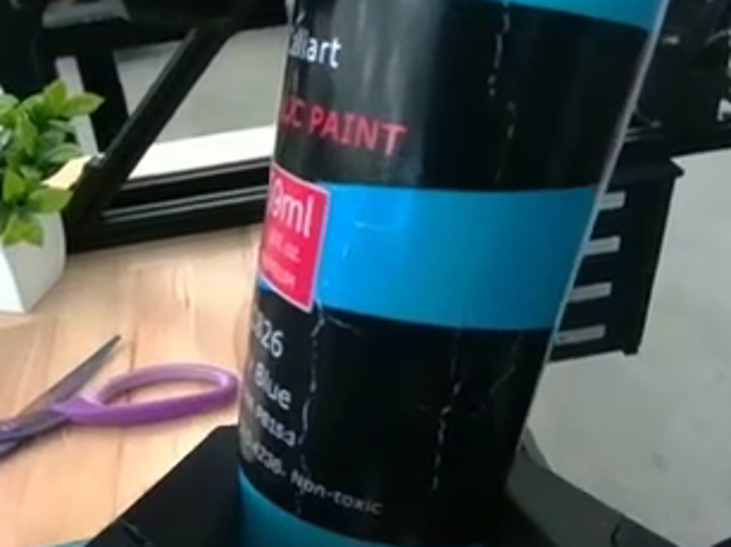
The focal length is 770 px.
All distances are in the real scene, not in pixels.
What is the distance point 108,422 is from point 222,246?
189mm

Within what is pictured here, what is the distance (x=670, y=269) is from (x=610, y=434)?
59.3 cm

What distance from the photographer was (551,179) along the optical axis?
72 millimetres

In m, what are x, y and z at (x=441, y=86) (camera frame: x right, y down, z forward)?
(0.006, -0.016, 0.067)

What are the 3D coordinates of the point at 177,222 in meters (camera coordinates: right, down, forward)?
(-0.141, -0.038, 0.566)

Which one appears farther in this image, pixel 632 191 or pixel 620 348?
pixel 620 348

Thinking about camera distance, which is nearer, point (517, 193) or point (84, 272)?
point (517, 193)

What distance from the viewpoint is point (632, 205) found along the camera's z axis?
0.626 meters

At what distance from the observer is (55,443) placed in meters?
0.390

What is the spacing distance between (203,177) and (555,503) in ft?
1.824

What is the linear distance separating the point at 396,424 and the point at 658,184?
0.592m

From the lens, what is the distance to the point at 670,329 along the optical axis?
5.665 feet

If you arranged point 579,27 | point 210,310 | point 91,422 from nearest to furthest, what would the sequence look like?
1. point 579,27
2. point 91,422
3. point 210,310

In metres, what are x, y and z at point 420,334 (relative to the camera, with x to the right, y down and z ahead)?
(0.005, 0.006, 0.073)

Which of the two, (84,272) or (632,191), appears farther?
(632,191)

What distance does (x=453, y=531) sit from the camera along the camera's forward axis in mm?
81

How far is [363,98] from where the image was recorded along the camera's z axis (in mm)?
69

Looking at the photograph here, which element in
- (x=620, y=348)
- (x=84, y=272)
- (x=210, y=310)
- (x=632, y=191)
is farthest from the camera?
(x=620, y=348)

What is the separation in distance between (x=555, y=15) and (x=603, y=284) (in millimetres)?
623

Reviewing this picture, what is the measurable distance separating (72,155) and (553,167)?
43.0cm

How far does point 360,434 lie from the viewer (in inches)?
3.00

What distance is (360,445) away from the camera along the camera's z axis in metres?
0.076

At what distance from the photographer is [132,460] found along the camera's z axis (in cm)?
37.9
